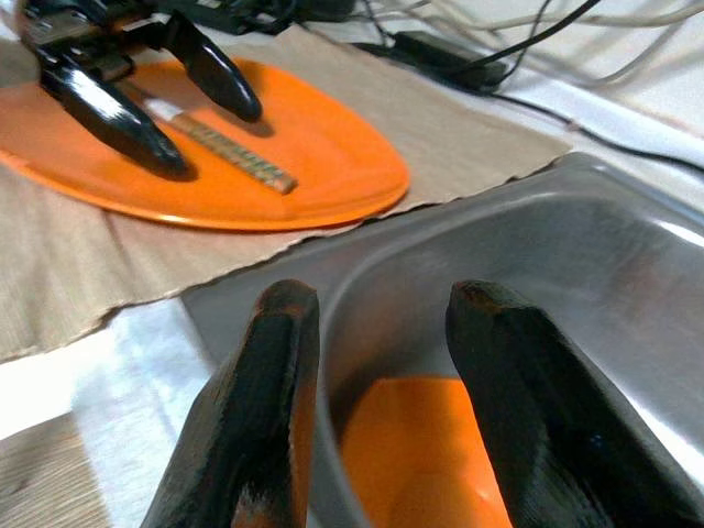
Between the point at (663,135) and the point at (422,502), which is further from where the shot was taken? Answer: The point at (663,135)
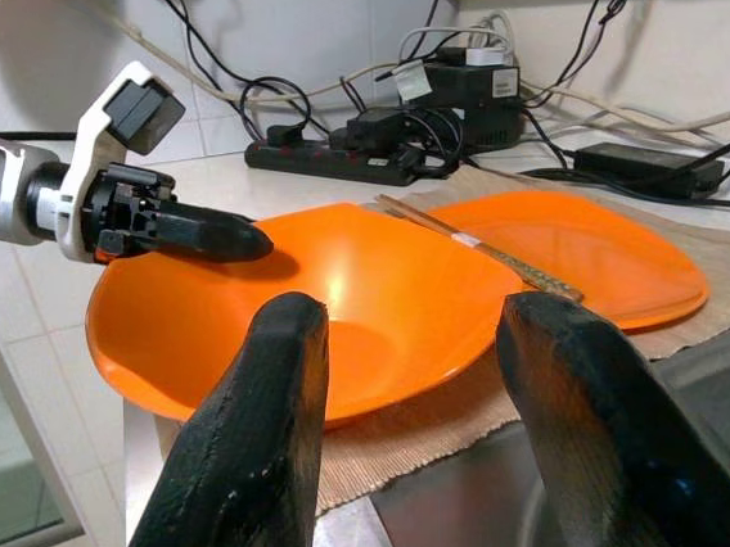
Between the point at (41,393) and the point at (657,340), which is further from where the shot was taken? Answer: The point at (41,393)
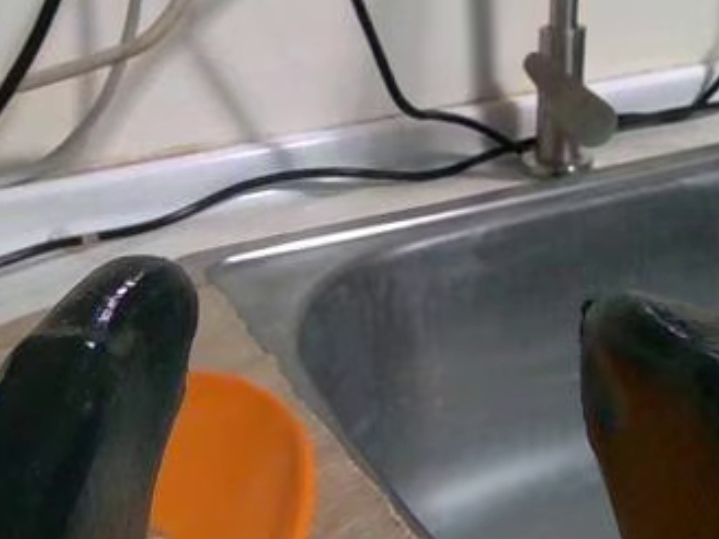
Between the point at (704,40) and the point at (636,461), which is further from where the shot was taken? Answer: The point at (704,40)
